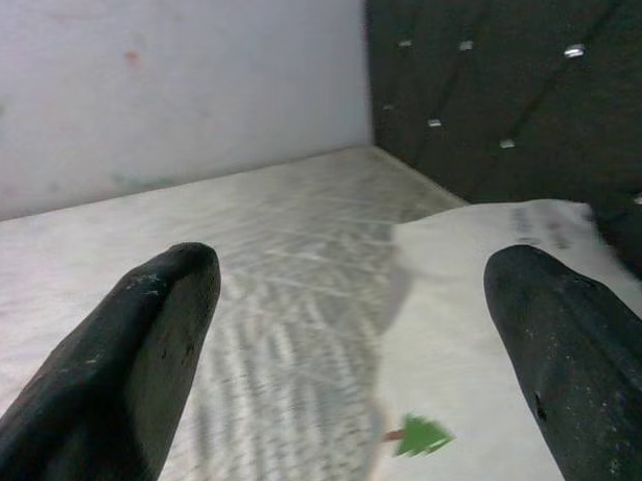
camera-to-surface at (307, 262) distance:
0.88 m.
farther from lens, the surface at (530, 212) or the surface at (187, 233):
The surface at (187, 233).
the surface at (183, 260) camera distance:
0.09 m.
depth at the surface at (570, 438):
0.07 m.
line length the surface at (176, 402) to the surface at (530, 212):
0.64 m.
